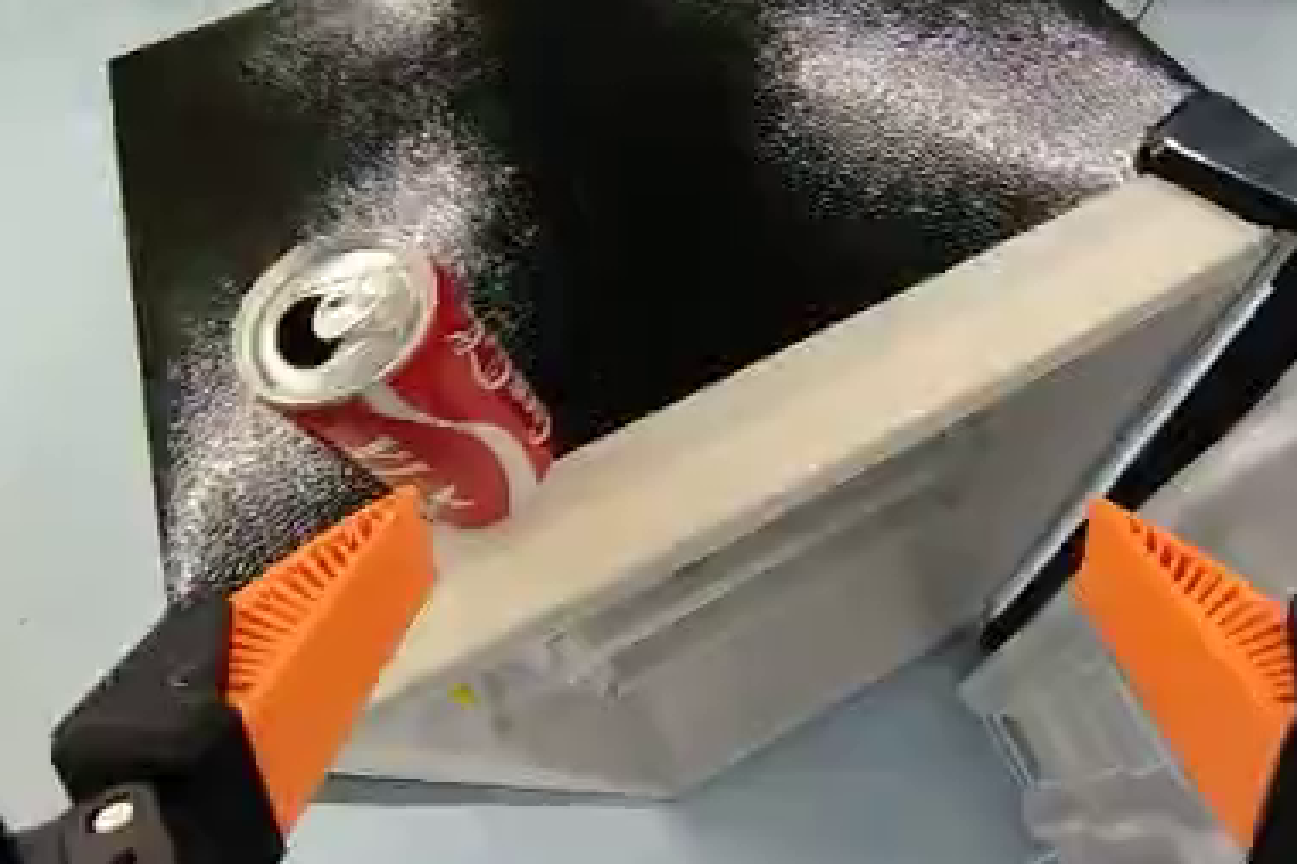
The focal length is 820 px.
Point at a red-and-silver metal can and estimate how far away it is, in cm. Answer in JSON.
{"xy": [360, 336], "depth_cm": 21.9}
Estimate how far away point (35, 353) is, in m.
1.336
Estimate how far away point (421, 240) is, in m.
0.361
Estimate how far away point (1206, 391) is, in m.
0.412
